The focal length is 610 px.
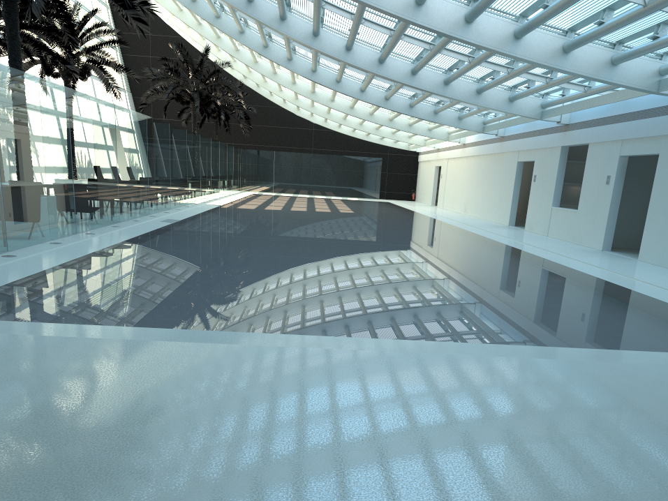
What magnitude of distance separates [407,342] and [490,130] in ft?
62.9

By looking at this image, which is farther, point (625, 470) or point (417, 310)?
point (417, 310)

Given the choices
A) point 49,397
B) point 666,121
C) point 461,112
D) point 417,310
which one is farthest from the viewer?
point 461,112

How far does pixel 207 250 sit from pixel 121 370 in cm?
711

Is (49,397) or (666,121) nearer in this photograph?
(49,397)

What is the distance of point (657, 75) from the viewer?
40.1 feet

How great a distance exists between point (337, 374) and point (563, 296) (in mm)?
5375

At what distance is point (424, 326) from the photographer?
6326 mm

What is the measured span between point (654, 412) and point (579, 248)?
41.2ft

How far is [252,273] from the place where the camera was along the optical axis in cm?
898

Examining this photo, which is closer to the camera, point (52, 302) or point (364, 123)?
point (52, 302)

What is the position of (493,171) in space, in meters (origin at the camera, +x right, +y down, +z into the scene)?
(6.44, -3.13, 25.56)

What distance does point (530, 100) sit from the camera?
717 inches

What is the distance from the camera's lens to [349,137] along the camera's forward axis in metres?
42.7

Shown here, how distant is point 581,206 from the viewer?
16.9 metres

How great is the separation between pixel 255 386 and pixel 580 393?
234cm

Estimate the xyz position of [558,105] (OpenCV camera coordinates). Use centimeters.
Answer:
(639, -403, 1828)

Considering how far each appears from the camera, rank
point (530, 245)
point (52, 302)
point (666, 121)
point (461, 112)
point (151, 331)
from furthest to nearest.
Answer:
1. point (461, 112)
2. point (530, 245)
3. point (666, 121)
4. point (52, 302)
5. point (151, 331)

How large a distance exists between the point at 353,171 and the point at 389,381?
3784 centimetres

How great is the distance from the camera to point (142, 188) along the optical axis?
1708 centimetres

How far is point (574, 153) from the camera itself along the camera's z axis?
2034 centimetres

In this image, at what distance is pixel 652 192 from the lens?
13.5m

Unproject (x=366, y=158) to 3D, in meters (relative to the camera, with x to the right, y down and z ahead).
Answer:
(2.16, -5.88, 41.62)
